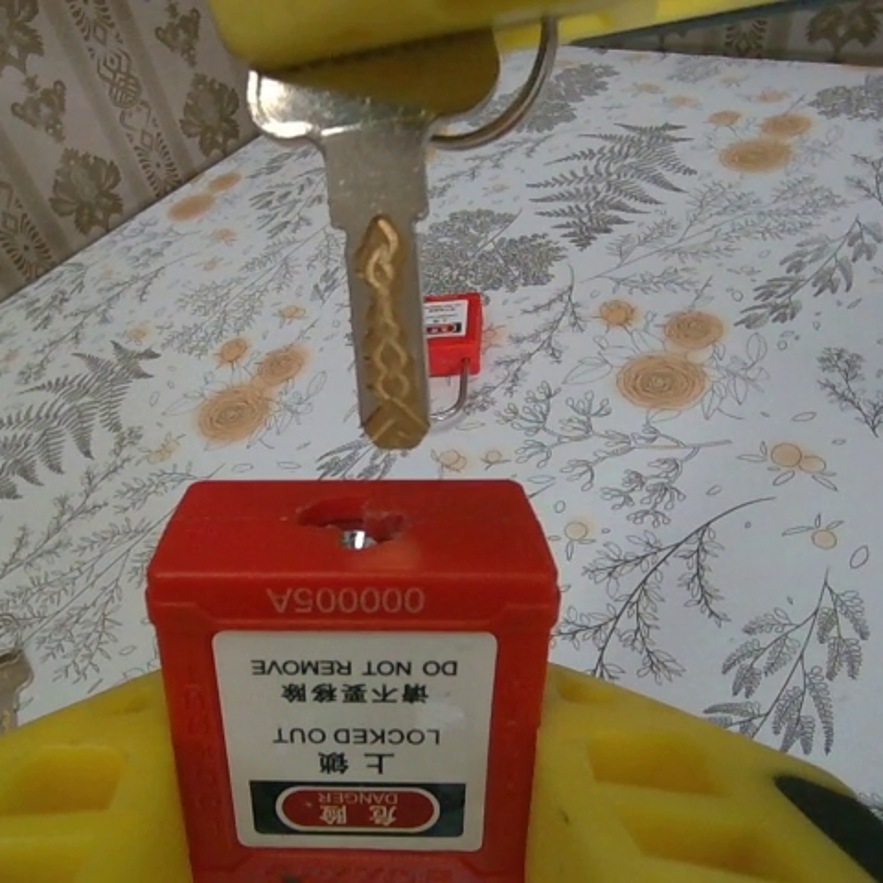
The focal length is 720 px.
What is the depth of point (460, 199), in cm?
49.8
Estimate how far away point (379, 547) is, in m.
0.068
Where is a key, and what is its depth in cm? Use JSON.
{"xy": [372, 111], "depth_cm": 6.7}
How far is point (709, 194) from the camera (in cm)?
43.4
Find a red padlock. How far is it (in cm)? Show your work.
Position in the image: (355, 626)
Opposite edges: (164, 682), (543, 682)
Apparent size = 543 - 164 = 379 px
Physical size: about 3.6 cm
Depth = focal length * physical size / apparent size = 720 * 3.6 / 379 = 6.8 cm
